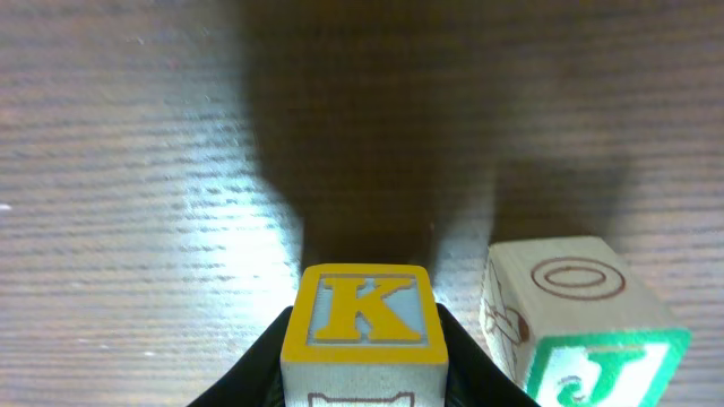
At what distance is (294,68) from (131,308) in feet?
0.275

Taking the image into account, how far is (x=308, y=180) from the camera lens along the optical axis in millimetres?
85

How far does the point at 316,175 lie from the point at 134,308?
0.226 ft

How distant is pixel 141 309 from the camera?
0.105 meters

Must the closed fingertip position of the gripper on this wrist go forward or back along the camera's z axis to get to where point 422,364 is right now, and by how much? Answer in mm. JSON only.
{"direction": "back", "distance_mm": 28}

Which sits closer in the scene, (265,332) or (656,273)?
(265,332)

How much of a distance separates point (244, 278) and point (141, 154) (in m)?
0.040

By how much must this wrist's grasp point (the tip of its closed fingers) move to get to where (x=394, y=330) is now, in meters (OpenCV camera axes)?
(0.007, -0.009, -0.022)

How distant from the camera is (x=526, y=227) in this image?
91 millimetres

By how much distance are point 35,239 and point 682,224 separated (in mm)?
164

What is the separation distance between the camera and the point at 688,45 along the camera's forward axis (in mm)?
71

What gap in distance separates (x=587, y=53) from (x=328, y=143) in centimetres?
5.5

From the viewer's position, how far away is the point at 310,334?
0.239ft

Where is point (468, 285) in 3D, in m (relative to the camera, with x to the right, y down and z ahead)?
(0.030, 0.023, 0.101)

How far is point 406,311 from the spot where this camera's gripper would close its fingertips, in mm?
23

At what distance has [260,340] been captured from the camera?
0.073 metres

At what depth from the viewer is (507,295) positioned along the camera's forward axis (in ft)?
0.275

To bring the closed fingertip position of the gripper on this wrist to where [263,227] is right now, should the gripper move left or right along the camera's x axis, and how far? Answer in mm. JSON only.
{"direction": "left", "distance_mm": 24}

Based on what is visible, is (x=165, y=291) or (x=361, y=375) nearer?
(x=361, y=375)

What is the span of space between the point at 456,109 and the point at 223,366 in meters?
0.105

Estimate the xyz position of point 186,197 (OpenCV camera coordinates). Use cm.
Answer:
(-4.1, -0.1, 8.7)

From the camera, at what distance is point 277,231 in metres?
0.092

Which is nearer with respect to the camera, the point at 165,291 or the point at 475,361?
the point at 475,361

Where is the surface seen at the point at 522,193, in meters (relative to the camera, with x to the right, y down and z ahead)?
(0.039, -0.002, 0.087)

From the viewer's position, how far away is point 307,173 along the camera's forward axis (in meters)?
0.084
